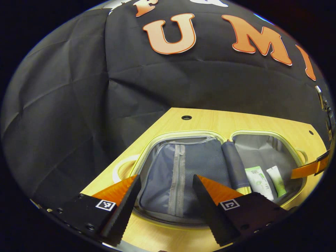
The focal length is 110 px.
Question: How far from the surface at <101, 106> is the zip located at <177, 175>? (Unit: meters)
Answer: Best guess: 0.790 meters.

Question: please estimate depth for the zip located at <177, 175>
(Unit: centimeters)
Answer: It's 24.9 centimeters away.

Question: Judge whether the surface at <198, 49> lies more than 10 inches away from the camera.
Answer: Yes.

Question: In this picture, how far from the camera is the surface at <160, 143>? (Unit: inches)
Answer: Depth: 13.9 inches.

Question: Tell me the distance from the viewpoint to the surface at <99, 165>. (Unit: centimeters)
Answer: Roughly 81.1 centimeters.

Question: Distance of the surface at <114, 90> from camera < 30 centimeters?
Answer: No.

